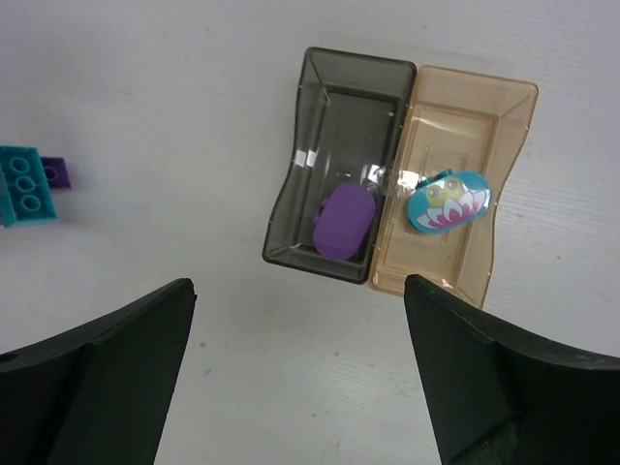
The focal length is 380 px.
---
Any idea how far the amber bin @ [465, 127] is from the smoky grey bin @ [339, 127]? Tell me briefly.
Somewhere around 104 mm.
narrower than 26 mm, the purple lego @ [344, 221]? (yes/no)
no
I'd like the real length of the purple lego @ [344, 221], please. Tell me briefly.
Roughly 63 mm.
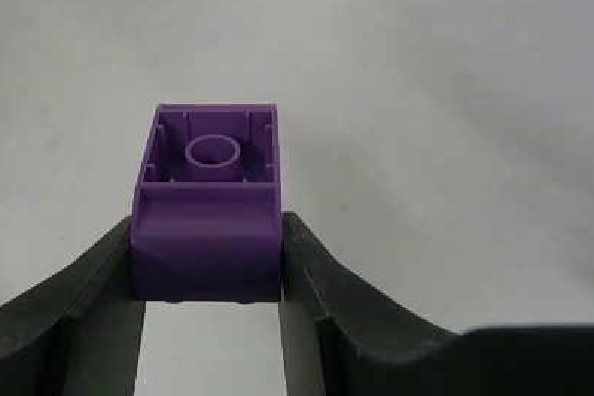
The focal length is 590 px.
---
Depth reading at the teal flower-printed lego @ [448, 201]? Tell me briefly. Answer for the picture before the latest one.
287 mm, roughly.
